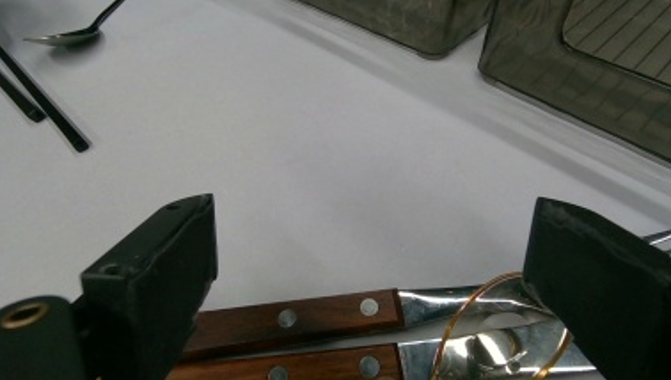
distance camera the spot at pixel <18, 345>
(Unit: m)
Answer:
That's 0.050 meters.
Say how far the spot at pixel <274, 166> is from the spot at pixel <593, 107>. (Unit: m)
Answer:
My estimate is 0.143 meters.
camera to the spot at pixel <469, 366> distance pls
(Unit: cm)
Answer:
Roughly 11.2 centimeters from the viewpoint.
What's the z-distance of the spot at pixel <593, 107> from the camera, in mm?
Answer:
It's 168 millimeters away.
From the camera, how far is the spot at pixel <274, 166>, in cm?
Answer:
Estimated at 17.7 centimeters.
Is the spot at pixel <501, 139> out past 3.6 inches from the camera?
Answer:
Yes
